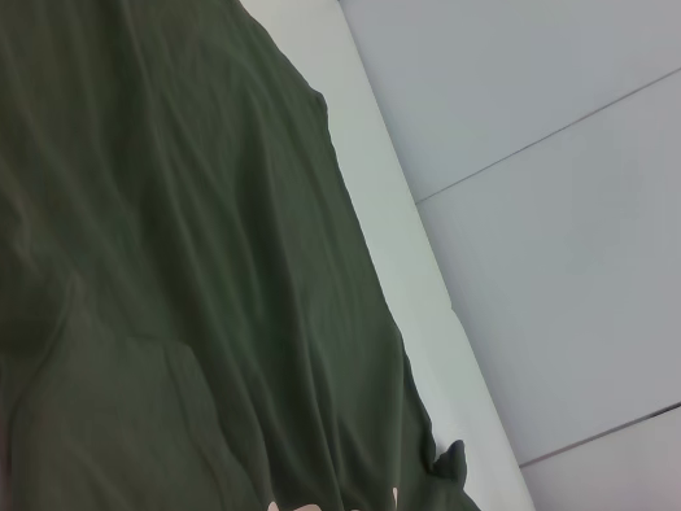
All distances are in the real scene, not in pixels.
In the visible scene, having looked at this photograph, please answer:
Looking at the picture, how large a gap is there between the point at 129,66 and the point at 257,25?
32.0 cm

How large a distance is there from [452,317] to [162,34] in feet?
1.883

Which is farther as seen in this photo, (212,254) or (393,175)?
(393,175)

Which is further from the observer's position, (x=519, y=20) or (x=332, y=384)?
(x=519, y=20)

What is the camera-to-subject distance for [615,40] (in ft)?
3.436

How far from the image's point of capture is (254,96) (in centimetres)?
59.5

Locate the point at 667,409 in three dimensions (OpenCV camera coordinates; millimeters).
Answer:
(367, 173, 888)

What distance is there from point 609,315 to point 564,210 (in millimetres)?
149

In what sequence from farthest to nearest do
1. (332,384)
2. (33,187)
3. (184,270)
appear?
(332,384)
(184,270)
(33,187)

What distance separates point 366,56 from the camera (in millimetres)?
1216

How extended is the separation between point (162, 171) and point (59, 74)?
0.061 meters

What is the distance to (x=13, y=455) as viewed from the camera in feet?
0.717

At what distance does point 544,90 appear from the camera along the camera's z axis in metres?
1.071

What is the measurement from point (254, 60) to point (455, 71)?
558 mm

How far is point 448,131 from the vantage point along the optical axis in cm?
111.8

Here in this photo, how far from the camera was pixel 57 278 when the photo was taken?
0.246 meters

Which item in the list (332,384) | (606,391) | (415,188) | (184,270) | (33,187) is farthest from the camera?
(415,188)

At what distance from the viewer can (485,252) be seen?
103.9 cm

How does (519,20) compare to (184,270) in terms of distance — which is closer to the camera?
(184,270)

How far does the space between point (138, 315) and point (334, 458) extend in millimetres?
143

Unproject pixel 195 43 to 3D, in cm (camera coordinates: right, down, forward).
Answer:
(-9.7, -14.2, 53.3)

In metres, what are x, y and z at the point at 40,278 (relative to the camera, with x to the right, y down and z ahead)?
(-0.090, 0.007, 0.242)

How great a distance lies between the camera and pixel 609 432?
90.6cm
